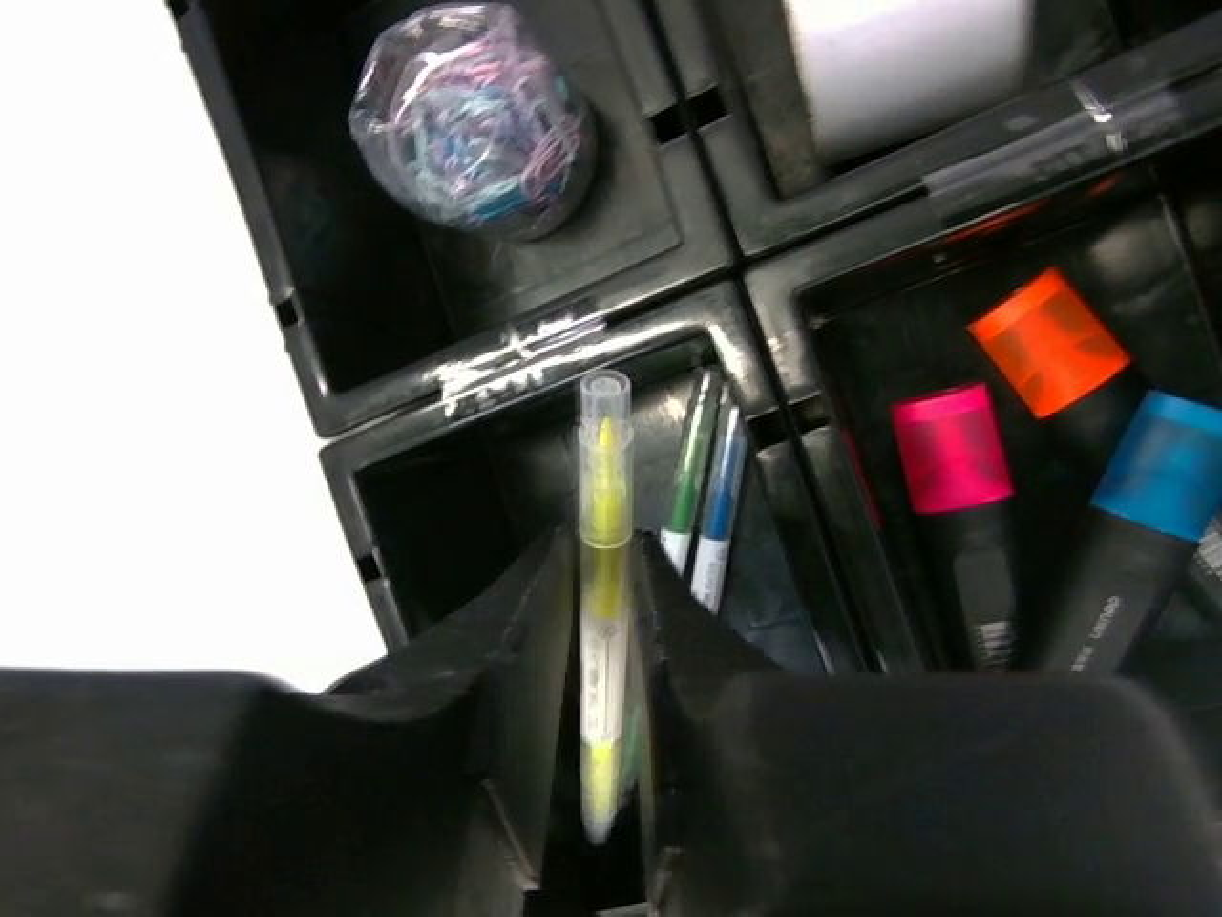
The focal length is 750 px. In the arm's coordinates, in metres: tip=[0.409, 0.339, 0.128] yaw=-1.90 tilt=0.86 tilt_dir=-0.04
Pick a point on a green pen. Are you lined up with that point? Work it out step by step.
Green pen: at (701, 409)
Going straight down, the gripper lands at: (598, 549)
Gap right in the image ~ -0.002 m
Gap up in the image ~ 0.027 m
Image right, in the arm's axes = (cos(yaw), sin(yaw)) = (cos(-1.90), sin(-1.90)) = (-0.323, -0.946)
Image up, in the arm's axes = (-sin(yaw), cos(yaw)) = (0.946, -0.323)
Move = gap right * image right + gap up * image up = -0.002 * (-0.323, -0.946) + 0.027 * (0.946, -0.323) = (0.026, -0.007) m
Target = tip + move = (0.409, 0.339) + (0.026, -0.007) = (0.435, 0.332) m
Length of the move = sqrt(0.026**2 + (-0.007)**2) = 0.027 m
Lined up (within 0.02 m)? 0.027 >= 0.02, so no
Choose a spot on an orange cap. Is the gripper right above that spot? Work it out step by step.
Orange cap: at (1045, 342)
Going straight down, the gripper lands at: (598, 549)
Gap right in the image ~ 0.095 m
Gap up in the image ~ 0.045 m
Image right, in the arm's axes = (cos(yaw), sin(yaw)) = (cos(-1.90), sin(-1.90)) = (-0.323, -0.946)
Image up, in the arm's axes = (-sin(yaw), cos(yaw)) = (0.946, -0.323)
Move = gap right * image right + gap up * image up = 0.095 * (-0.323, -0.946) + 0.045 * (0.946, -0.323) = (0.012, -0.104) m
Target = tip + move = (0.409, 0.339) + (0.012, -0.104) = (0.421, 0.235) m
Length of the move = sqrt(0.012**2 + (-0.104)**2) = 0.105 m
Lined up (within 0.02 m)? 0.105 >= 0.02, so no
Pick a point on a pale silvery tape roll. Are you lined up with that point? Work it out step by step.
Pale silvery tape roll: at (892, 71)
Going straight down, the gripper lands at: (598, 549)
Gap right in the image ~ 0.055 m
Gap up in the image ~ 0.100 m
Image right, in the arm's axes = (cos(yaw), sin(yaw)) = (cos(-1.90), sin(-1.90)) = (-0.323, -0.946)
Image up, in the arm's axes = (-sin(yaw), cos(yaw)) = (0.946, -0.323)
Move = gap right * image right + gap up * image up = 0.055 * (-0.323, -0.946) + 0.100 * (0.946, -0.323) = (0.077, -0.084) m
Target = tip + move = (0.409, 0.339) + (0.077, -0.084) = (0.486, 0.255) m
Length of the move = sqrt(0.077**2 + (-0.084)**2) = 0.114 m
Lined up (within 0.02 m)? 0.114 >= 0.02, so no
